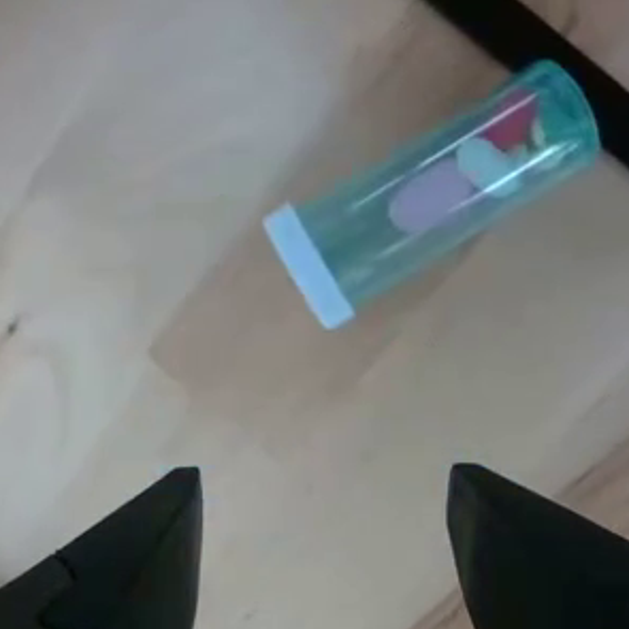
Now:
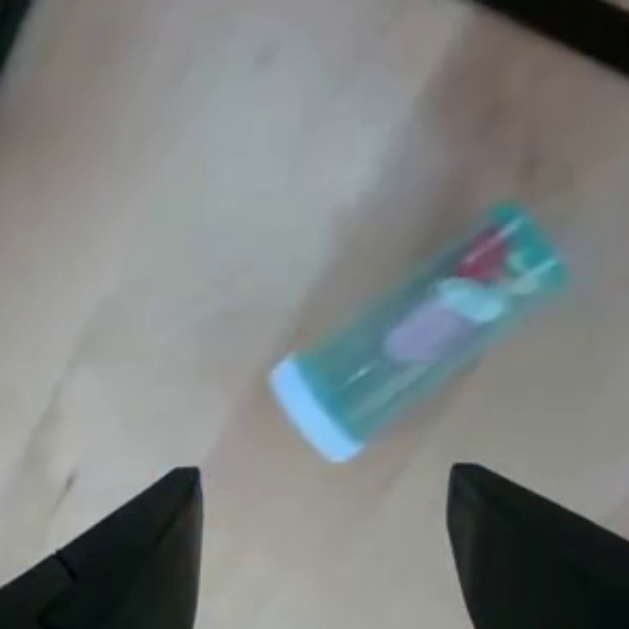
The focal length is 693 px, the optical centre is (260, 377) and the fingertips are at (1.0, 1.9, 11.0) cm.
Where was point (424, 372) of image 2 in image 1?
[424, 243]
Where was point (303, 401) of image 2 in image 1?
[301, 253]
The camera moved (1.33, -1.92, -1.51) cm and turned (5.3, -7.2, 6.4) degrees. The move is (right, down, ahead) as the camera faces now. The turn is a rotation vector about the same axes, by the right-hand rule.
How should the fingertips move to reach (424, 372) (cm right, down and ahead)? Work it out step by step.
Match in image 1: (424, 243)
Lens distortion: small
With the camera's turn undone = (424, 243) rotated by (-5.3, 7.2, -6.4) degrees = (503, 282)
Shift in y = 282 - 372 = -90 px
Pixels from centre = 282 - 377 = -95 px
Depth = (focal length · move down - pixels from centre · move ahead) / shift = (693 · (-1.92) - (-95) · (-1.51)) / (-90) = (-1330.56 - 143.45) / (-90) = -1474.01 / (-90) = 16.4 cm
Right of the camera = (x - centre x) · depth / focal length = (424 - 260) · 16.4 / 693 = 3.9 cm
Down from the camera = (y - centre y) · depth / focal length = (372 - 377) · 16.4 / 693 = -0.1 cm
Offset = (right, down, depth) - fingertips = (3.9, -0.1, 16.4) - (1.0, 1.9, 11.0) = (2.9, -2.0, 5.4) cm
Between the fingers? no
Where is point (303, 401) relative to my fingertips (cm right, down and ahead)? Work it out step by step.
Match in image 1: (301, 253)
Lens distortion: small
With the camera's turn undone = (301, 253) rotated by (-5.3, 7.2, -6.4) degrees = (378, 308)
Shift in y = 308 - 401 = -93 px
Pixels from centre = 308 - 377 = -69 px
Depth = (focal length · move down - pixels from centre · move ahead) / shift = (693 · (-1.92) - (-69) · (-1.51)) / (-93) = (-1330.56 - 104.19) / (-93) = -1434.75 / (-93) = 15.4 cm
Right of the camera = (x - centre x) · depth / focal length = (303 - 260) · 15.4 / 693 = 1.0 cm
Down from the camera = (y - centre y) · depth / focal length = (401 - 377) · 15.4 / 693 = 0.5 cm
Offset = (right, down, depth) - fingertips = (1.0, 0.5, 15.4) - (1.0, 1.9, 11.0) = (0.0, -1.4, 4.4) cm
Between the fingers? no
